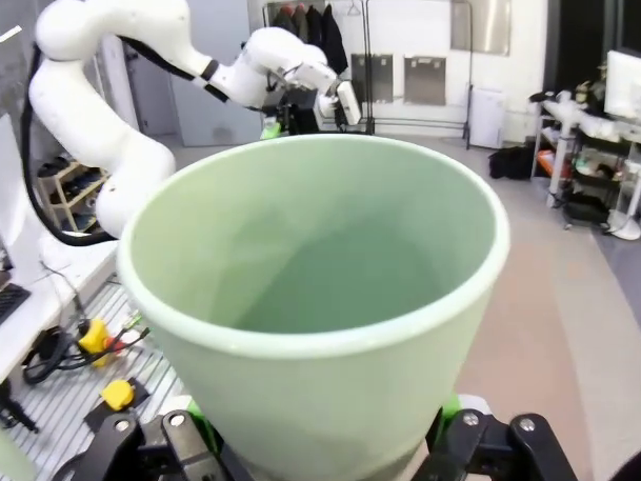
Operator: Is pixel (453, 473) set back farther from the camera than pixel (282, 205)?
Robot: nope
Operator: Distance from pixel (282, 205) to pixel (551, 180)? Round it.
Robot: about 3.2 metres
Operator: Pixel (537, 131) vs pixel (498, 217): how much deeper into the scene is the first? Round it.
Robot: about 2.7 metres
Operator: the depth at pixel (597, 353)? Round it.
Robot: about 1.4 metres
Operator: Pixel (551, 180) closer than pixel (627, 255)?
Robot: nope
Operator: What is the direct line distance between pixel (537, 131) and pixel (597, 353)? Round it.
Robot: about 2.0 metres
